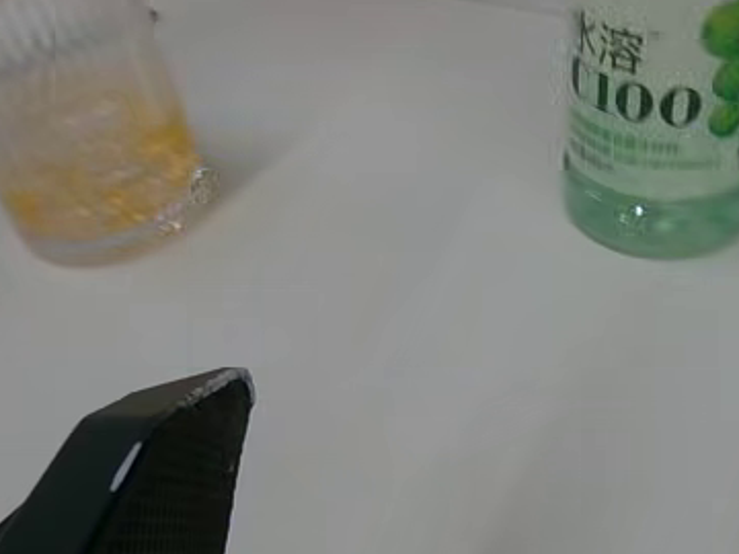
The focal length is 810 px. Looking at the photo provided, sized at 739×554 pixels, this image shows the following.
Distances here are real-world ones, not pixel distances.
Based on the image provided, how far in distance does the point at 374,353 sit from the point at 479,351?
0.098 feet

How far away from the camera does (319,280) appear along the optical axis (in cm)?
25.9

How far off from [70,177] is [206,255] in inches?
1.87

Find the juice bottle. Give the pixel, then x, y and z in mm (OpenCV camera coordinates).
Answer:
(674, 66), at (78, -54, 202)

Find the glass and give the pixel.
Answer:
(62,89)

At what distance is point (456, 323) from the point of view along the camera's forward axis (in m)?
0.235

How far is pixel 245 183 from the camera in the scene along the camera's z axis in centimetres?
30.6

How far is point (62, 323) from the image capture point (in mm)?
263

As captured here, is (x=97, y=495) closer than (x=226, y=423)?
Yes

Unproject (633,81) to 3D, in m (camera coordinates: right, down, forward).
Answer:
(0.070, -0.052, 0.209)

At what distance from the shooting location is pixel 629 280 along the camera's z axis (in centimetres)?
23.7

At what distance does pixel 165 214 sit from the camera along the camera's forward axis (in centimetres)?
28.3

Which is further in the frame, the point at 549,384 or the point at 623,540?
the point at 549,384

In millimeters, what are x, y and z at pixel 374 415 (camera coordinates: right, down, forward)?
(2, 37, 212)

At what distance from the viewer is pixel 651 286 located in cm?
23.3

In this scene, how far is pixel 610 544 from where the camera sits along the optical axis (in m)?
0.172

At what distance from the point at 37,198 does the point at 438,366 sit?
14.0cm

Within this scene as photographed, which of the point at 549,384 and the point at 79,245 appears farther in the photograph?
the point at 79,245

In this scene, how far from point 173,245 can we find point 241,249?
0.084 feet
